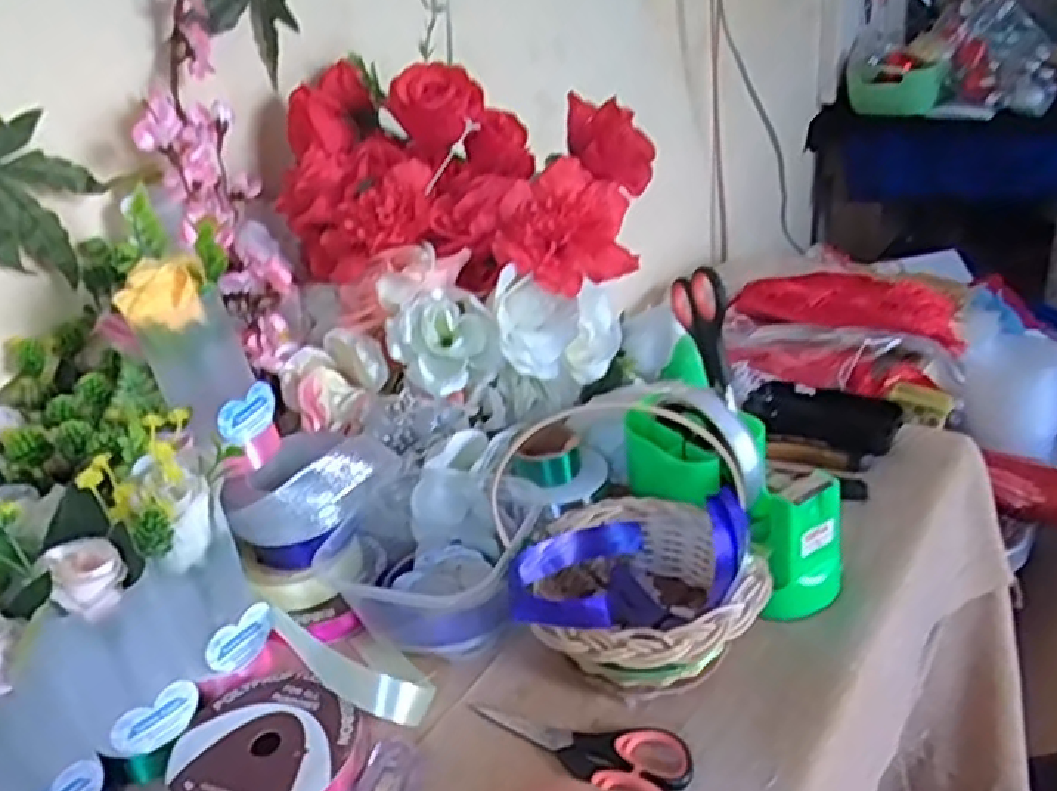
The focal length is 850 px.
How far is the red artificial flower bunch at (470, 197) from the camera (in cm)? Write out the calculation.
Endpoints: (286, 132), (656, 157)
Real size: about 27.3 cm
Size in pixels = sqrt((656 - 286)^2 + (157 - 132)^2) = 371 px
Depth = focal length * real size / size in pixels = 850 * 27.3 / 371 = 62.5 cm
